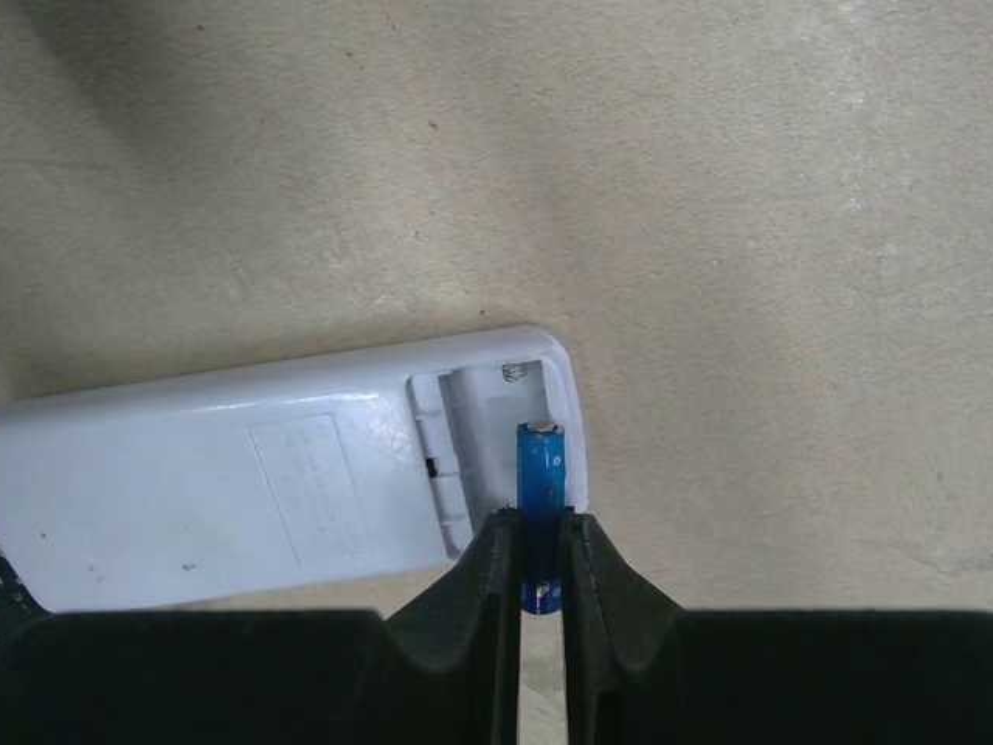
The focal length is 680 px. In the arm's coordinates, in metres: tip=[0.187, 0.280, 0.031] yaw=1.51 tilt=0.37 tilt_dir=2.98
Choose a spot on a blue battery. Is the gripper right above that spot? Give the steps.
Blue battery: at (542, 458)
Going straight down, the gripper lands at: (541, 452)
Gap right in the picture ≈ -0.001 m
Gap up in the picture ≈ 0.012 m
Picture right, in the arm's axes = (cos(yaw), sin(yaw)) = (cos(1.51), sin(1.51)) = (0.061, 0.998)
Picture up, in the arm's axes = (-sin(yaw), cos(yaw)) = (-0.998, 0.061)
Move = gap right * picture right + gap up * picture up = -0.001 * (0.061, 0.998) + 0.012 * (-0.998, 0.061) = (-0.012, 0.000) m
New position = tip + move = (0.187, 0.280) + (-0.012, 0.000) = (0.175, 0.280) m
Distance to move = sqrt((-0.012)^2 + 0.000^2) = 0.012 m
Lined up (within 0.02 m)? 0.012 < 0.02, so yes
